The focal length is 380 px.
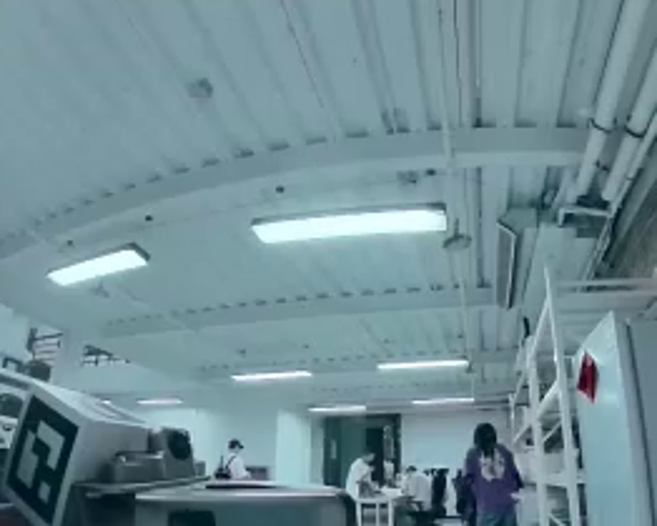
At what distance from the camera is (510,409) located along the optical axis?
3.39 metres

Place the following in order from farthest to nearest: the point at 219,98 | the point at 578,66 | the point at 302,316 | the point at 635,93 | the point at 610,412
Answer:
1. the point at 302,316
2. the point at 219,98
3. the point at 578,66
4. the point at 635,93
5. the point at 610,412

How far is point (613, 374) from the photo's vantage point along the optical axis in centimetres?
83.2

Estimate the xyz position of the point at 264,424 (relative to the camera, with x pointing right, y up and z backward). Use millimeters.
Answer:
(-833, -1808, -4383)

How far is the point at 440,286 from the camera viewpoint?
3.62m

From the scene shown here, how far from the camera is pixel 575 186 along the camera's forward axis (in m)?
1.79

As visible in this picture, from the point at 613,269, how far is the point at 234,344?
411.8 centimetres

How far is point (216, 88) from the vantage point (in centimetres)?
222.6

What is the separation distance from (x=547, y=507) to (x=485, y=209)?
211.8 cm

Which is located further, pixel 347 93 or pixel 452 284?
pixel 452 284

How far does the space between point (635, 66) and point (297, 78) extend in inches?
63.80

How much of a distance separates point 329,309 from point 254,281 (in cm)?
77.2

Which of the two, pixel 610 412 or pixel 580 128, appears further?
pixel 580 128

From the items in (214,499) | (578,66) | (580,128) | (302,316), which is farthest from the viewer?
(302,316)

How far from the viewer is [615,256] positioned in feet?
7.01

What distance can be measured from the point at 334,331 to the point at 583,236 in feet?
9.18

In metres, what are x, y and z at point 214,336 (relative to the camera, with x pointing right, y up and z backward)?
(-1.349, -0.805, -4.663)

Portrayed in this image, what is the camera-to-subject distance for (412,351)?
4.18m

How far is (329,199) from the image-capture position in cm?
284.2

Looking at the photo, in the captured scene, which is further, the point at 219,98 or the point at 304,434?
the point at 304,434

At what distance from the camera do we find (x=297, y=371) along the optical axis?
4476mm

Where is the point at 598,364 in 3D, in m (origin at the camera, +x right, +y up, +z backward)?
(0.828, -0.288, -0.951)

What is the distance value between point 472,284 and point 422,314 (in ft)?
1.98
